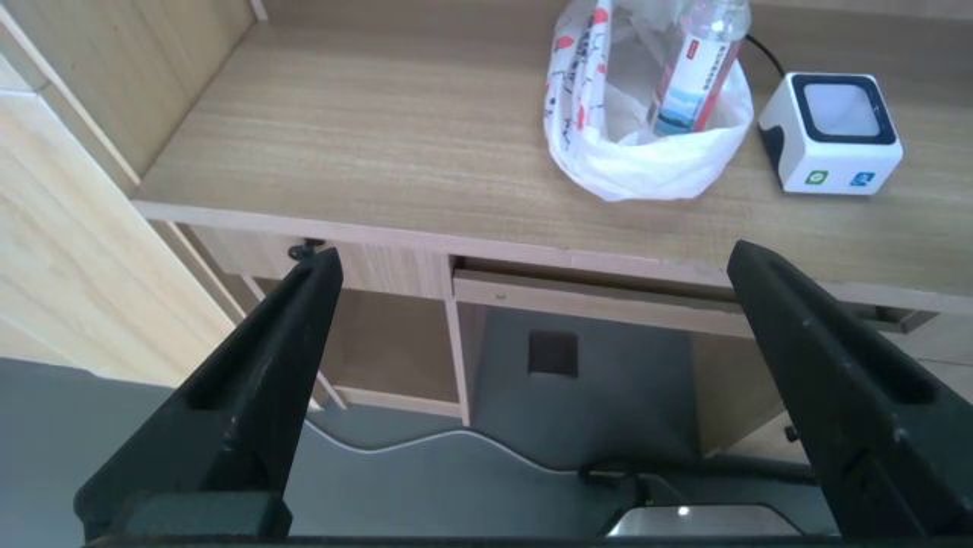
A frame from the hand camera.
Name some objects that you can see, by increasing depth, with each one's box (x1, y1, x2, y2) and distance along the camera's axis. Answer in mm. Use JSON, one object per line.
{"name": "clear plastic bottle", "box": [648, 0, 751, 137], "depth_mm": 404}
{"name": "white plastic bag", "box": [544, 0, 754, 201], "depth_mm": 506}

